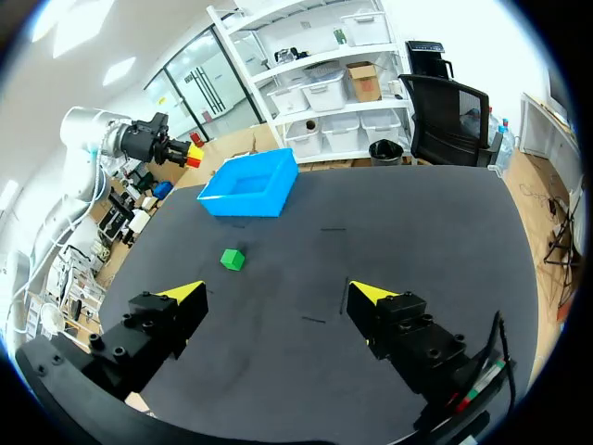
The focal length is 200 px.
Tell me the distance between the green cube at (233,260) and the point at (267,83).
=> 3.25 metres
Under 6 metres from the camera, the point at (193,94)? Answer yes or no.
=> yes
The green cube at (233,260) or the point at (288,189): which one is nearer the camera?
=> the green cube at (233,260)
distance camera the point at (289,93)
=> 1.27 metres
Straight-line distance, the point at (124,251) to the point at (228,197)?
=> 2.94 metres
